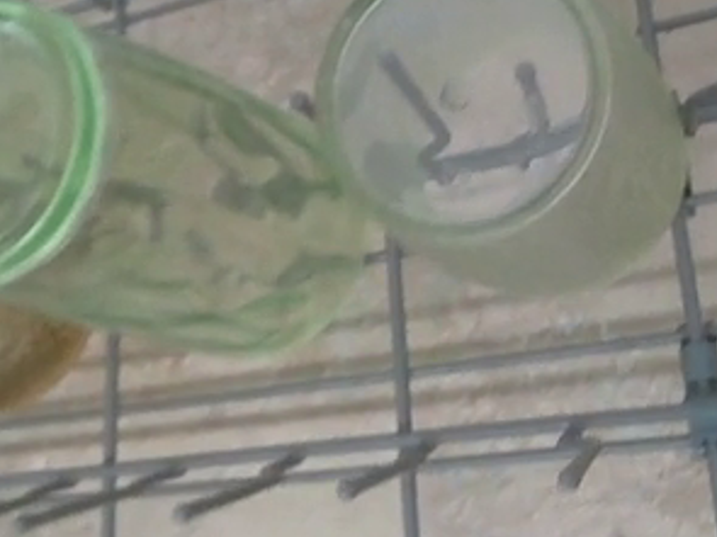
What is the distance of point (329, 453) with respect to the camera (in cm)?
30.4

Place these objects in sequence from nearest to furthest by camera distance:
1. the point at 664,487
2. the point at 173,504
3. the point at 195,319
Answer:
the point at 195,319 < the point at 664,487 < the point at 173,504

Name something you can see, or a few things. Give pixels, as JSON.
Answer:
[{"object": "yellowish-clear cup", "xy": [506, 120]}]

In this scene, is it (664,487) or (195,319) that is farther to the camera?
(664,487)

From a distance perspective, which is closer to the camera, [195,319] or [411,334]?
[195,319]

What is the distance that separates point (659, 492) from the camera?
293 millimetres

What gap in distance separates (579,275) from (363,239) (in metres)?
0.096

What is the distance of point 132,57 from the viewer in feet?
0.679

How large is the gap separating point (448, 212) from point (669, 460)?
15.6 centimetres

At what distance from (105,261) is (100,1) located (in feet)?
0.829

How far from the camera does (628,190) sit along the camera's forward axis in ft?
0.663

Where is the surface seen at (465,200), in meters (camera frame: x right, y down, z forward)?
(0.020, -0.013, 0.179)

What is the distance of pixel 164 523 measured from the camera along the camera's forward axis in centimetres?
35.7

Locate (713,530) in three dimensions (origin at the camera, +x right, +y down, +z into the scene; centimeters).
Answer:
(10.6, 7.9, 28.4)

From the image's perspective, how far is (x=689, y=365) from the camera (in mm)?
260

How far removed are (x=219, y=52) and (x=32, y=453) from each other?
182 millimetres

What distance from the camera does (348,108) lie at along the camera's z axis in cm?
18.8

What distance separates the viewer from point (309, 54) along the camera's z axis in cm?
38.8
